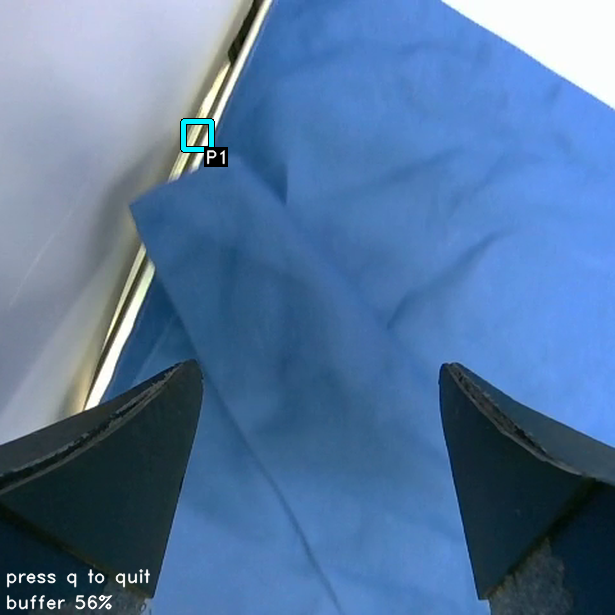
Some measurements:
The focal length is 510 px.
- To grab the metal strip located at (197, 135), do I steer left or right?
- left
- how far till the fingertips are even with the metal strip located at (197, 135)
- approximately 91 mm
